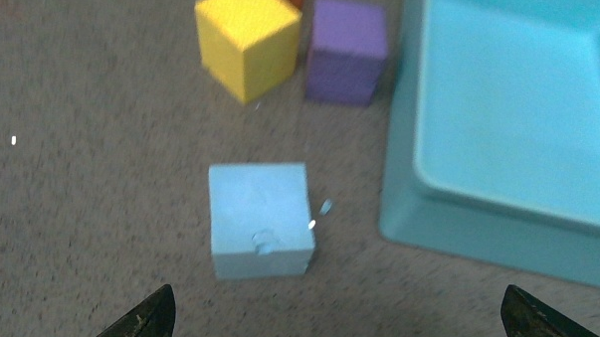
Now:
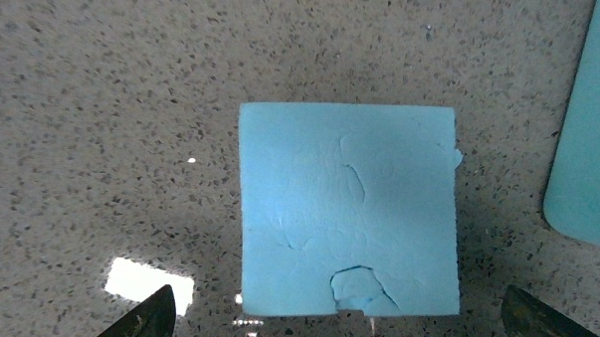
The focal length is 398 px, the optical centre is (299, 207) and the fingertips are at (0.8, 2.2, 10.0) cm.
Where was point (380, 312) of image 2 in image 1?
[277, 249]
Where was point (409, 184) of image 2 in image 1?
[285, 194]
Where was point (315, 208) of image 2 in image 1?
[244, 206]
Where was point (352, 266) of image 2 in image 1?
[262, 230]
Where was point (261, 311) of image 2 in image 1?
[220, 252]
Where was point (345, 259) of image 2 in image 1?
[259, 227]
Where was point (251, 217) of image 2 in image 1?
[215, 211]
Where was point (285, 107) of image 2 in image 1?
[229, 166]
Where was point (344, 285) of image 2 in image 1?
[259, 238]
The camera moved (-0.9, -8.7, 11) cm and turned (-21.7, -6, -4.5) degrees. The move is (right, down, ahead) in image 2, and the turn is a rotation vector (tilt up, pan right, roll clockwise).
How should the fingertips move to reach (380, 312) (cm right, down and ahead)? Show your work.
Match in image 1: (277, 249)
Lens distortion: small
Without the rotation = (277, 249) rotated by (21.7, 6, 4.5) degrees = (322, 95)
Parallax in y = 95 - 312 = -217 px
Pixels from centre = 95 - 207 = -112 px
Depth = (focal length * move down - pixels from centre * move ahead) / parallax = (398 * (-8.7) - (-112) * 11) / (-217) = (-3462.6 - (-1232)) / (-217) = -2230.6 / (-217) = 10.3 cm
Right of the camera = (x - centre x) * depth / focal length = (380 - 299) * 10.3 / 398 = 2.1 cm
Down from the camera = (y - centre y) * depth / focal length = (312 - 207) * 10.3 / 398 = 2.7 cm
Offset = (right, down, depth) - fingertips = (2.1, 2.7, 10.3) - (0.8, 2.2, 10.0) = (1.3, 0.5, 0.3) cm
Is that point where the fingertips would close? yes
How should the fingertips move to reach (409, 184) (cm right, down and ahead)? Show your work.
Match in image 1: (285, 194)
Lens distortion: small
Without the rotation = (285, 194) rotated by (21.7, 6, 4.5) degrees = (335, 34)
Parallax in y = 34 - 184 = -150 px
Pixels from centre = 34 - 207 = -173 px
Depth = (focal length * move down - pixels from centre * move ahead) / parallax = (398 * (-8.7) - (-173) * 11) / (-150) = (-3462.6 - (-1903)) / (-150) = -1559.6 / (-150) = 10.4 cm
Right of the camera = (x - centre x) * depth / focal length = (409 - 299) * 10.4 / 398 = 2.9 cm
Down from the camera = (y - centre y) * depth / focal length = (184 - 207) * 10.4 / 398 = -0.6 cm
Offset = (right, down, depth) - fingertips = (2.9, -0.6, 10.4) - (0.8, 2.2, 10.0) = (2.1, -2.8, 0.4) cm
Is that point where the fingertips would close? no
